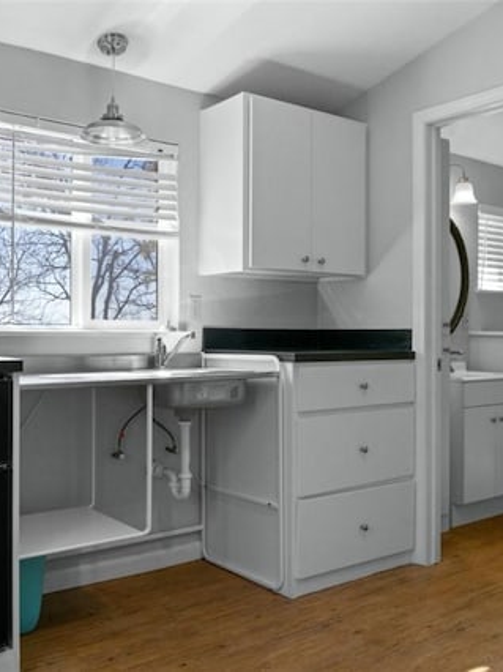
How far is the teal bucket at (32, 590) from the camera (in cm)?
249.8
